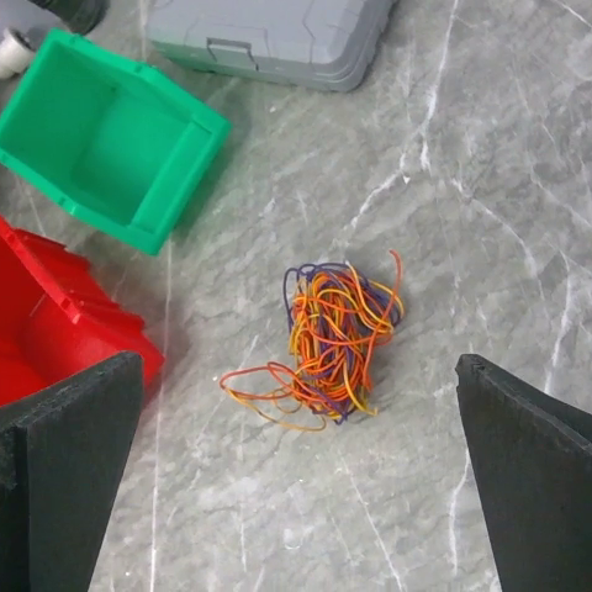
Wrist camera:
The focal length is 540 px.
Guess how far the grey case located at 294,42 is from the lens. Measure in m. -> 0.380 metres from the camera.
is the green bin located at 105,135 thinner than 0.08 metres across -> No
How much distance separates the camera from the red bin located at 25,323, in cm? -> That's 48.7 centimetres.
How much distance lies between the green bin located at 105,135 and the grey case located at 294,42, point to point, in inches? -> Looks like 8.7 inches.
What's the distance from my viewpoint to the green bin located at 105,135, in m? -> Roughly 0.500 metres.
